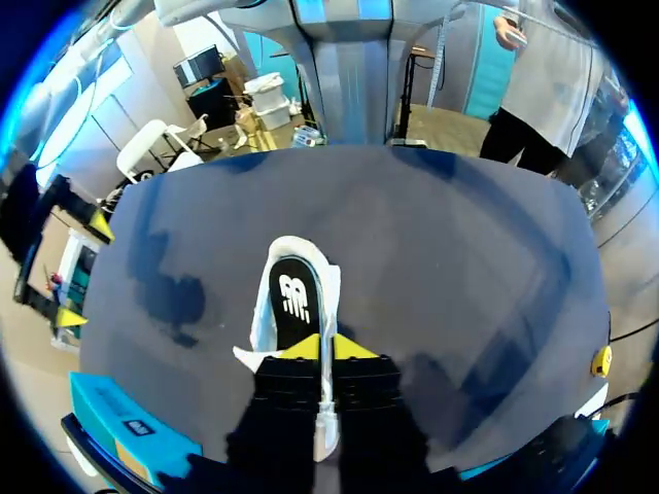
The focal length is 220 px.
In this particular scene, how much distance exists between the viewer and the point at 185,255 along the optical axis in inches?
14.99

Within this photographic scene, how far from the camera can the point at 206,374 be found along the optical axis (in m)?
0.28

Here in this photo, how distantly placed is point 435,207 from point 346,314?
24.4 centimetres

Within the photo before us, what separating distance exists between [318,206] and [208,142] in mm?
2298

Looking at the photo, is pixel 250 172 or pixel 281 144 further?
pixel 281 144

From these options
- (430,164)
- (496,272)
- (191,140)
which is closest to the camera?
(496,272)

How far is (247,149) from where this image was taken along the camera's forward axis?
5.647 ft

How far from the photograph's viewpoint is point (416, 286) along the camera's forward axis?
302mm

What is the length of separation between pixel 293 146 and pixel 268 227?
3.026 ft

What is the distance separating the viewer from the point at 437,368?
0.25 m

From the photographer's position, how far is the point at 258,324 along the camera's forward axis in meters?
0.23

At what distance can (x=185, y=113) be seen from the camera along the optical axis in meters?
1.67

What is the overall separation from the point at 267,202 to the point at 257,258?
0.391ft

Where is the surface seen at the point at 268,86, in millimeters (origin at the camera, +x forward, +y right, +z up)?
(1380, -492, 1378)

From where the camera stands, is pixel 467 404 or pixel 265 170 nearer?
pixel 467 404

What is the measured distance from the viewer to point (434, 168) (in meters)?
0.39

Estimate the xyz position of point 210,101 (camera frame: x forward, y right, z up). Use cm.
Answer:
(166.1, -124.9, 161.5)

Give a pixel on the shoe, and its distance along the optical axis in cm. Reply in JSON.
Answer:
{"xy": [293, 304], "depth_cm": 24.7}
